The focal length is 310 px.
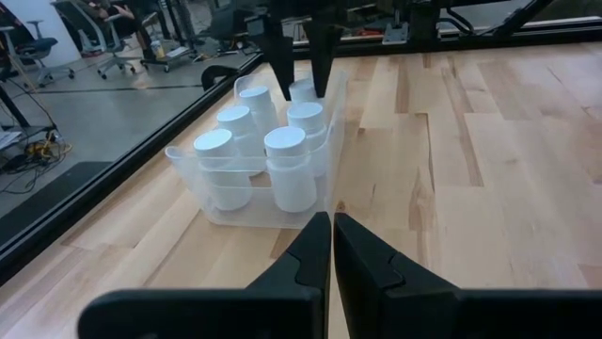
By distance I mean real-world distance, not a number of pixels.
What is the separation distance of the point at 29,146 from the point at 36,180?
332 millimetres

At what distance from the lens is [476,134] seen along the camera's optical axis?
0.357m

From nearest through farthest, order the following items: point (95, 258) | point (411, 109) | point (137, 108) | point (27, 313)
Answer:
point (27, 313) → point (95, 258) → point (411, 109) → point (137, 108)

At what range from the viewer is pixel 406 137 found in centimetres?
36.8

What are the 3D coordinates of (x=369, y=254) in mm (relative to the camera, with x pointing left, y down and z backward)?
(-16, 20, -73)

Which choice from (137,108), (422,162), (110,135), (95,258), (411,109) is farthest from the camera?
(137,108)

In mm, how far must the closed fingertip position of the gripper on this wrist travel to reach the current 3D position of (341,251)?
23

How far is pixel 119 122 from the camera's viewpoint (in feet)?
7.729

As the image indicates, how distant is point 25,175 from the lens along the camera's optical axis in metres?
1.711

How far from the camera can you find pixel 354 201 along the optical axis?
0.944 feet

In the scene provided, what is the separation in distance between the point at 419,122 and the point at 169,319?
0.404 meters

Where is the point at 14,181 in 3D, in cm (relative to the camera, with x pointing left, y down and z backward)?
(159.2, 5.4, -166.0)

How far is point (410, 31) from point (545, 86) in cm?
27.4

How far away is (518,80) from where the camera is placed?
0.459 meters

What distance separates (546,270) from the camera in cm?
20.5

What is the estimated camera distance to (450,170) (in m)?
0.307

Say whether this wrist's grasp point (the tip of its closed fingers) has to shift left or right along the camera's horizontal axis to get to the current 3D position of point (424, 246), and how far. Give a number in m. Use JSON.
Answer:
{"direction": "right", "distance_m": 0.083}

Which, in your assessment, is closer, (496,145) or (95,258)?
(95,258)

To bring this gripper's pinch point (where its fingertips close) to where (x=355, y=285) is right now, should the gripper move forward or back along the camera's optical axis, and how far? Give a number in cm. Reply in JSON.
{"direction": "back", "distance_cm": 3.4}

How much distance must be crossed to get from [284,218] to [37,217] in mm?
250

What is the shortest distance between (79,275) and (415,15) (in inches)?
26.15

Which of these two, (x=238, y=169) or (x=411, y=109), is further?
(x=411, y=109)

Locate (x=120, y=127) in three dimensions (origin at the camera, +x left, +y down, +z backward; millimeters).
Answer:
(1383, -331, -2287)

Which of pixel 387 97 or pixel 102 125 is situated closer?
pixel 387 97

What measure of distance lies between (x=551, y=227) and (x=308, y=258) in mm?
253

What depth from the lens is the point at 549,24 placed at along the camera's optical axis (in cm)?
57.8

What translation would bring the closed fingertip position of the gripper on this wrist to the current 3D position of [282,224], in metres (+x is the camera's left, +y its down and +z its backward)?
(0.029, 0.028, -0.161)
